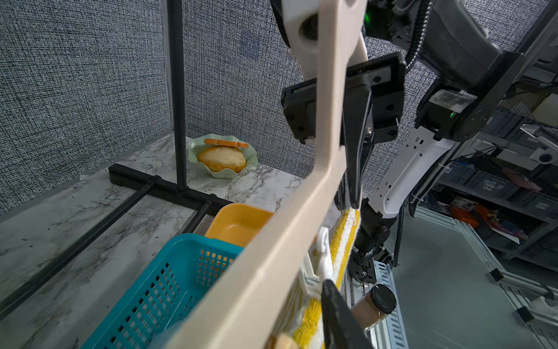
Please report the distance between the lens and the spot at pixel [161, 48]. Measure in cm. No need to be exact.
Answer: It's roughly 64 cm from the lens.
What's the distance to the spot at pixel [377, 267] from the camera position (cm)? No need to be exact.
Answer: The camera is 52 cm from the spot at pixel [377, 267].
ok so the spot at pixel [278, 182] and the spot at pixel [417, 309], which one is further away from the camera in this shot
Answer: The farther one is the spot at pixel [278, 182].
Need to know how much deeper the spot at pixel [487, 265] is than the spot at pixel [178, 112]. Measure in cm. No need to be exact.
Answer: It's 27 cm farther away.
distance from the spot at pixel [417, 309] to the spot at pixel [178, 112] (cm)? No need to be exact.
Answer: 67 cm
